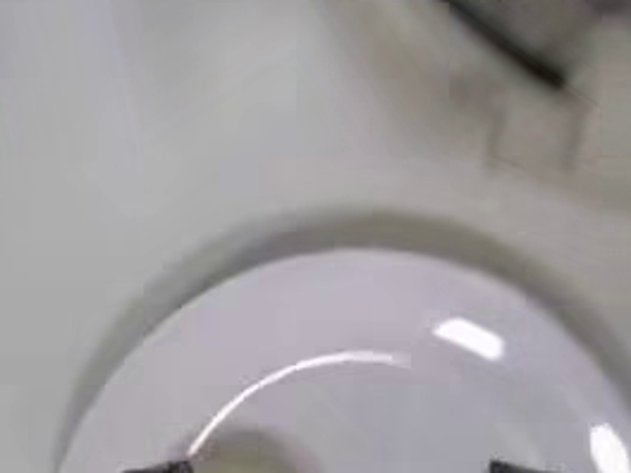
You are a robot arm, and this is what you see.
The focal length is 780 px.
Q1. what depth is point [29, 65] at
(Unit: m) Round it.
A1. 0.41 m

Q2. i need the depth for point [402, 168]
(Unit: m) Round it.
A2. 0.42 m

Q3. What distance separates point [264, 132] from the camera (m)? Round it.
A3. 0.42 m

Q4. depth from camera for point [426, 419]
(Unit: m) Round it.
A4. 0.40 m

